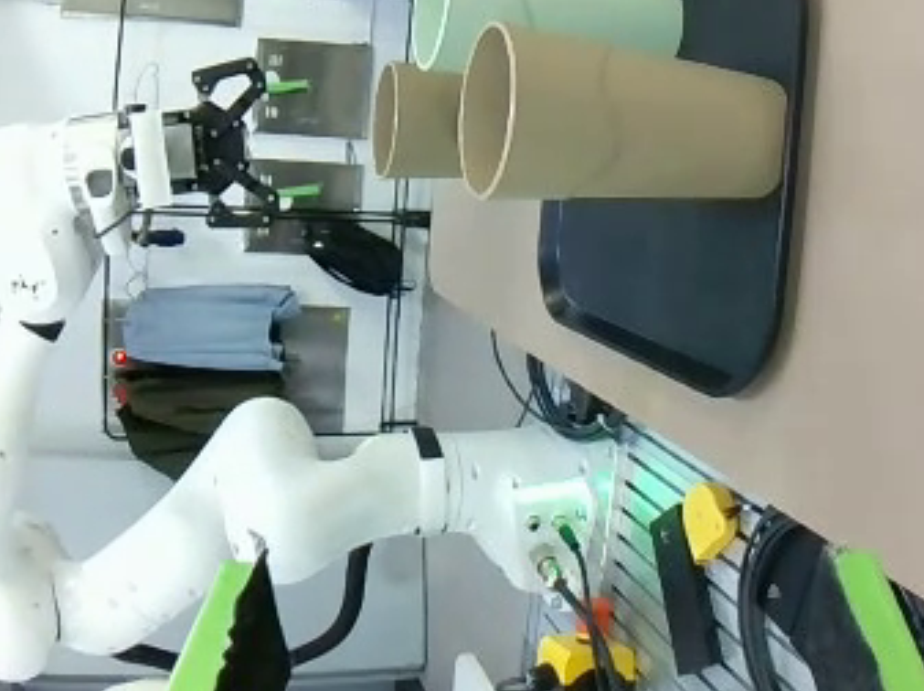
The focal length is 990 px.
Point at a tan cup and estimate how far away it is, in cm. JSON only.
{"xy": [566, 116], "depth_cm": 44.0}
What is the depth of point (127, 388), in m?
3.797
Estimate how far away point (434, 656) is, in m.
4.448
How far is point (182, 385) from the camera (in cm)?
386.9
